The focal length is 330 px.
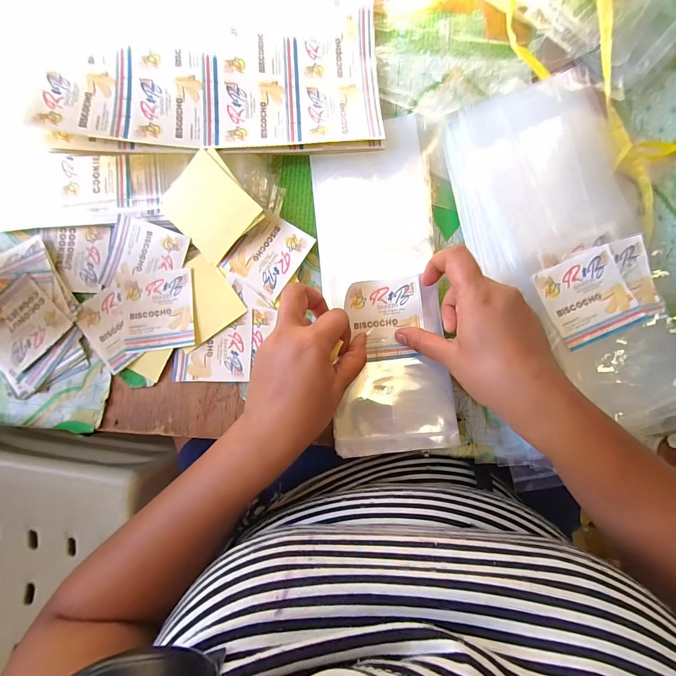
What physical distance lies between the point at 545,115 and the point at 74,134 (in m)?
0.409

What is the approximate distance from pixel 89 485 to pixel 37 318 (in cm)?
22.0

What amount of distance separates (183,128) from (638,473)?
430 millimetres

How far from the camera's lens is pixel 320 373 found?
233mm

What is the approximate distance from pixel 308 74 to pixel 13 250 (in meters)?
0.327

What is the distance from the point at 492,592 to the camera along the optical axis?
0.150 m

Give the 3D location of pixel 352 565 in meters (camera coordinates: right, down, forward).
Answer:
(0.008, 0.116, 0.166)

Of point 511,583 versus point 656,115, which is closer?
point 511,583

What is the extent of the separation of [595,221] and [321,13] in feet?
1.038

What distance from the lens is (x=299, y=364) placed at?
22.9 cm

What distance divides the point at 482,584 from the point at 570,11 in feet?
1.604

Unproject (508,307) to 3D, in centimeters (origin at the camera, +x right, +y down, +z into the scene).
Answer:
(11.5, -2.0, 22.0)

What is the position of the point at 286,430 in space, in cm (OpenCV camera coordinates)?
(-3.6, 6.4, 22.7)

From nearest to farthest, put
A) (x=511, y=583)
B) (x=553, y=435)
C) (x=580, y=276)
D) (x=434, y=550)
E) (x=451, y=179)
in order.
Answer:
(x=511, y=583) → (x=434, y=550) → (x=553, y=435) → (x=580, y=276) → (x=451, y=179)

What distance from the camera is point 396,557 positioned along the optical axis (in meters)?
0.171

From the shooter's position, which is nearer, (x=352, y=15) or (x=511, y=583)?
(x=511, y=583)

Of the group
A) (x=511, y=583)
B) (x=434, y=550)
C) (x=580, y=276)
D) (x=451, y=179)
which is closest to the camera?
(x=511, y=583)

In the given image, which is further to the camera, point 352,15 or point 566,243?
point 352,15

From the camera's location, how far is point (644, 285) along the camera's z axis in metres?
0.277

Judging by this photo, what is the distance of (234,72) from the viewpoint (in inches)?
11.95

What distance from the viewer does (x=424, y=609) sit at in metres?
0.146

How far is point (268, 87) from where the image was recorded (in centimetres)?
30.7

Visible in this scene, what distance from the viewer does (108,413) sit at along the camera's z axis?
1.017 ft
